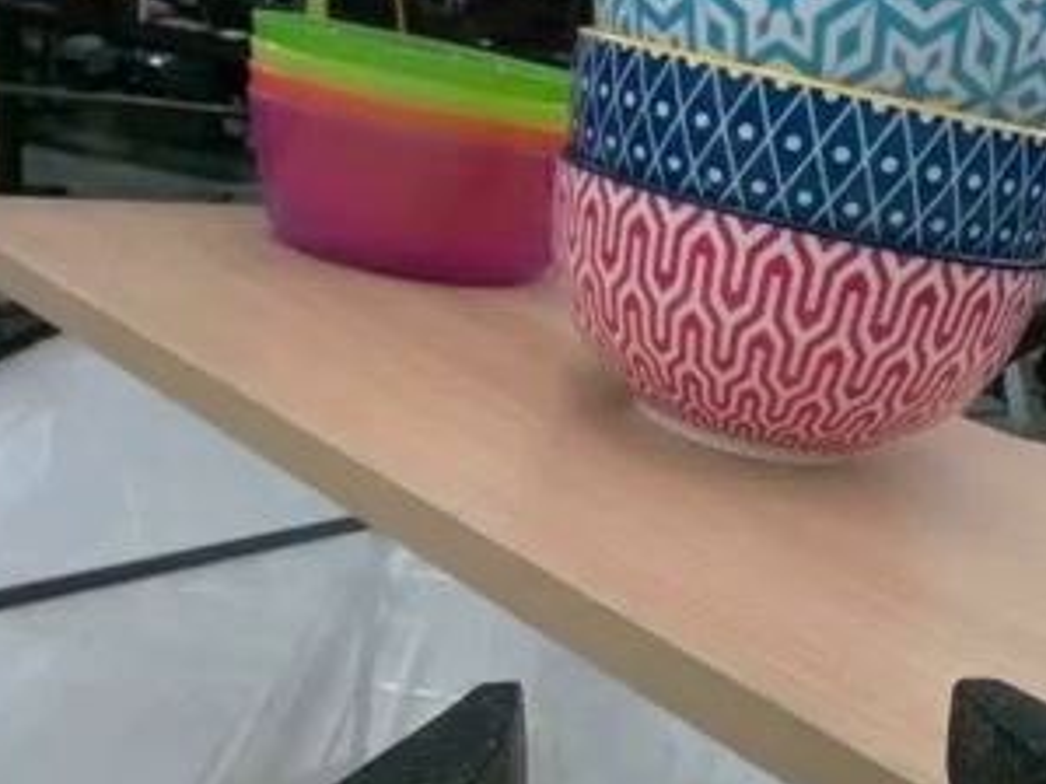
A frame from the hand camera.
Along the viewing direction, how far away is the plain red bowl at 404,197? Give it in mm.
335 mm.
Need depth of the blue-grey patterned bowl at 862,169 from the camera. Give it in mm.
210 mm.
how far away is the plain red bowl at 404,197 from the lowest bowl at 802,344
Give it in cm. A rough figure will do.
16 cm.
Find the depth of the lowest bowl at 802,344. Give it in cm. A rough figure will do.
23 cm.
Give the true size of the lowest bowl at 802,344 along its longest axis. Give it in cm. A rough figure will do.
9 cm.
